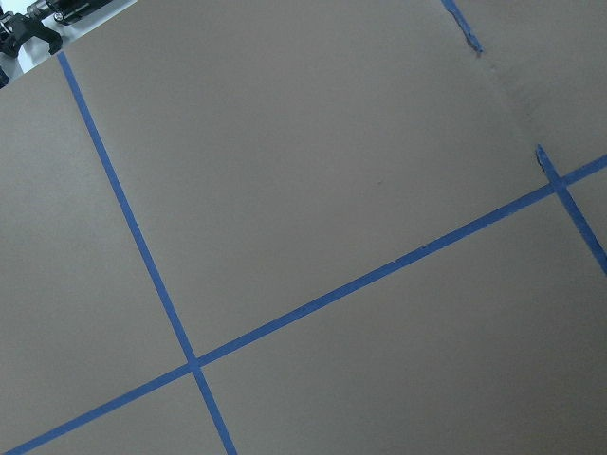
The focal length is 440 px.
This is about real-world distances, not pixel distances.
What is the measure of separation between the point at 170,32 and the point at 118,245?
0.807ft

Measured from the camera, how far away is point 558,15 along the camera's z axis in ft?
1.379

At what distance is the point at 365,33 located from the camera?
45.5 cm

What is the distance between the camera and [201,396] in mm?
463

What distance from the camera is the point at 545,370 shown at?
403 millimetres

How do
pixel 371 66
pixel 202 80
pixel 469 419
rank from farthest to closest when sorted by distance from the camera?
pixel 202 80 > pixel 371 66 > pixel 469 419

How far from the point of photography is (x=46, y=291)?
0.505 metres

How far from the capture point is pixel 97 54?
0.513m

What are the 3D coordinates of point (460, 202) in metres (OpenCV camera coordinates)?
(0.151, -0.027, 0.426)

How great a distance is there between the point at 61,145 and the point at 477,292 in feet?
1.589

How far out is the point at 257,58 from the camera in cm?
47.5

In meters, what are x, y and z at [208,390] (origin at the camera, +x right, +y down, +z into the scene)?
(-0.100, 0.168, 0.462)

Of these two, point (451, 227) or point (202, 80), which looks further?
point (202, 80)

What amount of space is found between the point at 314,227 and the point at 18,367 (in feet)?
1.244

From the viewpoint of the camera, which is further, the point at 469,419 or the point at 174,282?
the point at 174,282

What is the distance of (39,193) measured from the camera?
0.515 meters

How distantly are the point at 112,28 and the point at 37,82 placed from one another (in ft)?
0.372

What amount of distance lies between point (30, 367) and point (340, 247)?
38.1 centimetres

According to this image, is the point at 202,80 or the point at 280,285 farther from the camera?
the point at 202,80

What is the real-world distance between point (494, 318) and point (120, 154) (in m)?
0.430

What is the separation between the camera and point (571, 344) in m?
0.400

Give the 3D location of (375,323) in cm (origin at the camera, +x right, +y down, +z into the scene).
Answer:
(7.0, 9.2, 43.4)

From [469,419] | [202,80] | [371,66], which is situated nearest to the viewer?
[469,419]
